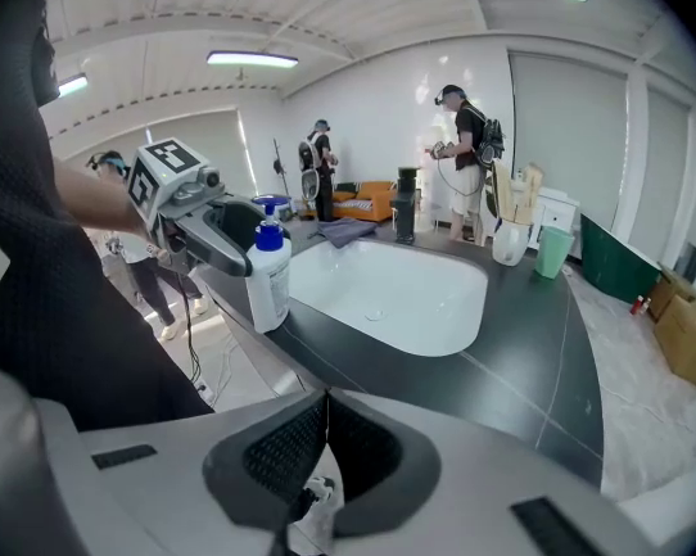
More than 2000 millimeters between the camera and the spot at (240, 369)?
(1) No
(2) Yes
(1) No
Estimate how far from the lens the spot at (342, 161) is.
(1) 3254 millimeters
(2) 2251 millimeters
(1) 3254 millimeters
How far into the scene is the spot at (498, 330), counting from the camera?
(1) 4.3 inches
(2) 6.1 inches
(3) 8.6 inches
(3) 8.6 inches
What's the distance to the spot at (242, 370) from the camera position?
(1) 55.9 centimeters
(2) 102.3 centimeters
(2) 102.3 centimeters
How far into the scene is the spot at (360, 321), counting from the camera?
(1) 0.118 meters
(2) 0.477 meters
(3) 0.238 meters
(2) 0.477 meters
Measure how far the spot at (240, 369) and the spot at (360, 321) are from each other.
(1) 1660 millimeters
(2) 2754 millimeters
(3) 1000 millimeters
(3) 1000 millimeters
